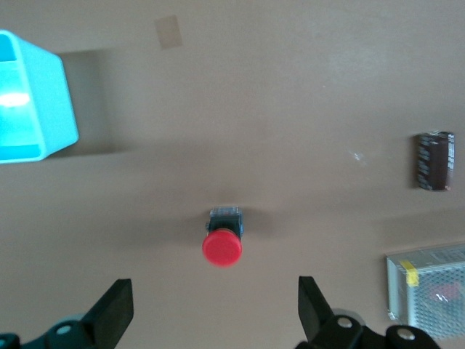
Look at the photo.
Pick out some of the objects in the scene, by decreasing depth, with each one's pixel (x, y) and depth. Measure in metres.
metal power supply: [426, 286], 0.323 m
black cylindrical capacitor: [435, 159], 0.299 m
red push button: [221, 247], 0.270 m
light blue plastic bin: [37, 118], 0.249 m

